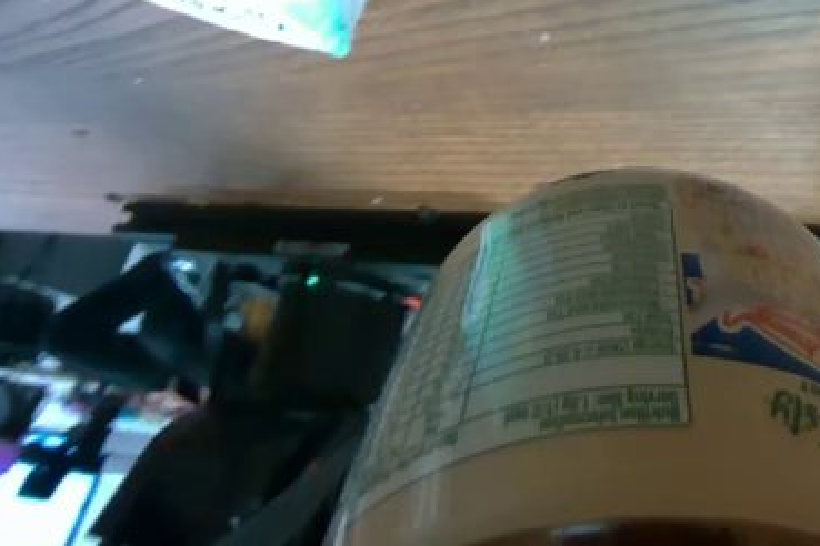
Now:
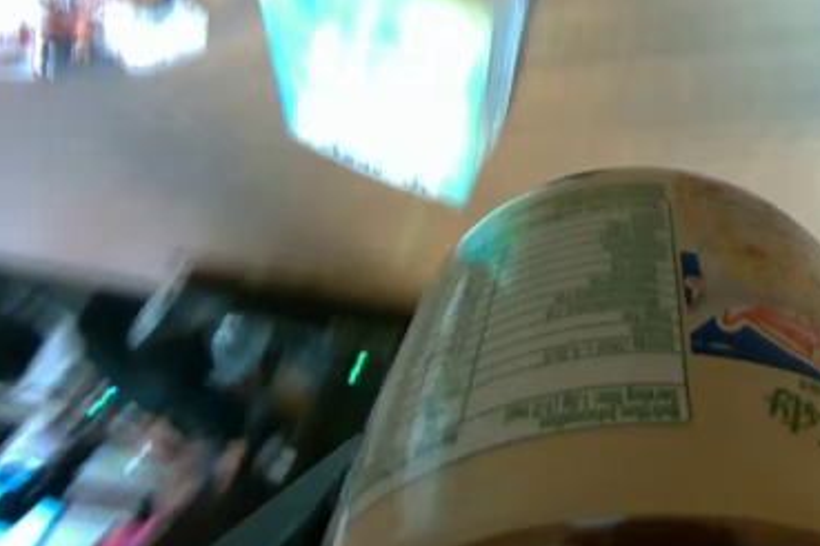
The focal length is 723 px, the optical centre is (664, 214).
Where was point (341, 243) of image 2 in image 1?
[267, 145]
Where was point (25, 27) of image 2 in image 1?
out of view
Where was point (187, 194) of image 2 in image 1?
[95, 111]
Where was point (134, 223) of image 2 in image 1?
[56, 155]
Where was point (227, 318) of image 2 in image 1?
[177, 244]
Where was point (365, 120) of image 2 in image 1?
out of view
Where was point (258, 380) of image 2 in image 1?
[217, 301]
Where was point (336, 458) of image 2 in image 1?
on the gripper
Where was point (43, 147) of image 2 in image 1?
out of view
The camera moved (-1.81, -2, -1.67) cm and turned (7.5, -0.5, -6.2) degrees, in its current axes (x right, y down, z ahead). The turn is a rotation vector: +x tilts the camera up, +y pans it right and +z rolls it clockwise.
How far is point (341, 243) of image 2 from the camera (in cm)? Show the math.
Same point in image 1: (267, 145)
Lens distortion: small
Without the rotation = (267, 145) rotated by (-7.5, 0.5, 6.2) degrees = (283, 198)
Parallax in x = 283 - 341 = -58 px
Pixels from centre = 283 - 664 = -381 px
Depth = (focal length × move right - pixels from centre × move ahead) / parallax = (723 × (-1.81) - (-381) × (-1.67)) / (-58) = (-1308.63 - 636.27) / (-58) = -1944.9 / (-58) = 33.5 cm
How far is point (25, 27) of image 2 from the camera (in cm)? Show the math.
Same point in image 1: out of view, so can't triangulate
Depth by eye ≈ 18.7 cm
